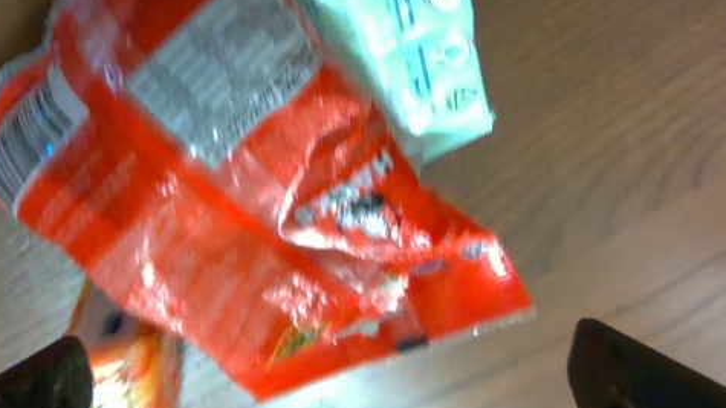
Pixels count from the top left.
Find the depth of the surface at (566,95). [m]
0.216 metres.

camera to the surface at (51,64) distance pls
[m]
0.115 metres.

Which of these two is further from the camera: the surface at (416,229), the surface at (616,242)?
The surface at (616,242).

